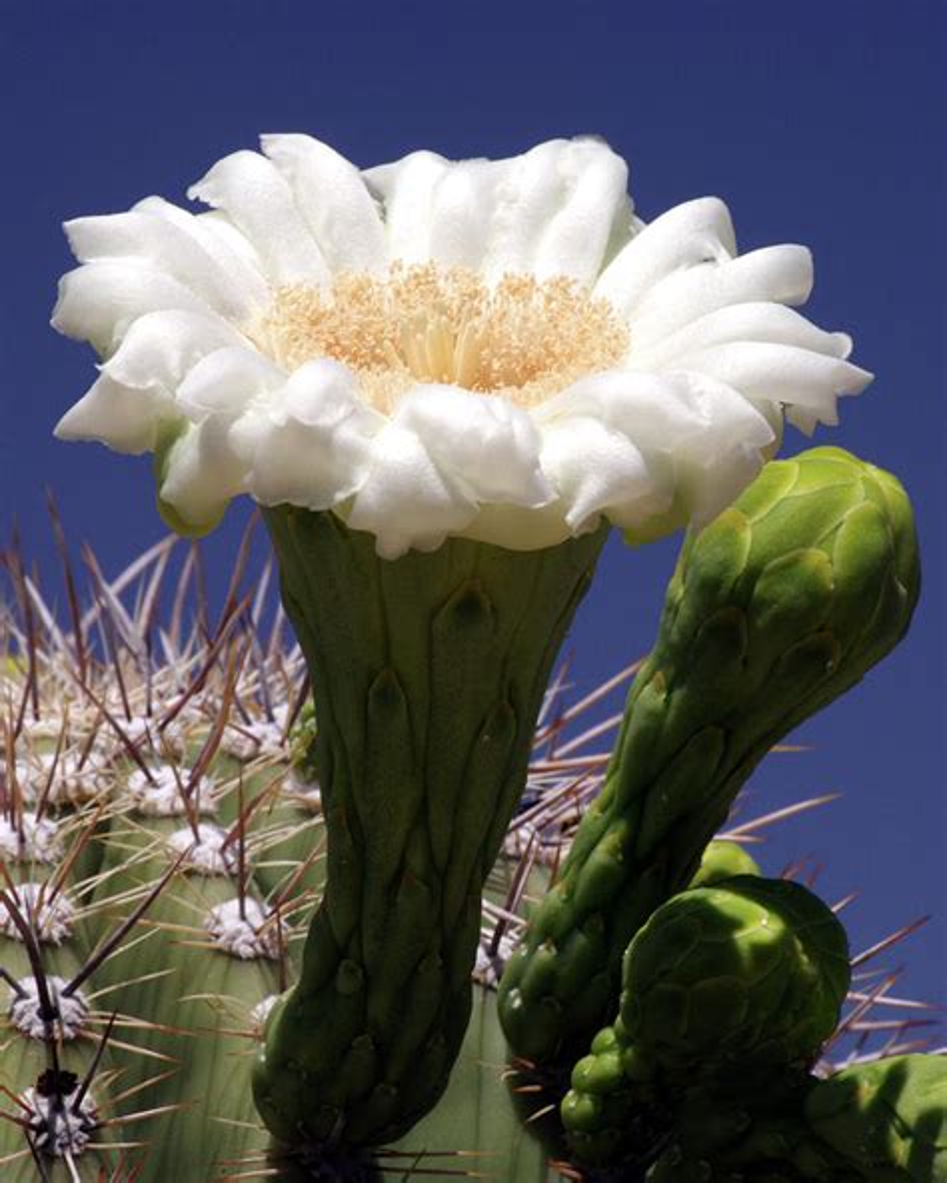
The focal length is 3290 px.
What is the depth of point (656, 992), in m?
0.39
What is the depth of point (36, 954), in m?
0.42
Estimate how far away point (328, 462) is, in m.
0.34
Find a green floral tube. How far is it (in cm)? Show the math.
Location: (404, 808)
Edges: (344, 1150), (446, 544)
Apparent size = √((446 - 344)² + (1150 - 544)²) = 615 px
Physical size ≈ 7.0 cm
Depth = focal length · physical size / apparent size = 3290 · 7.0 / 615 = 37.4 cm
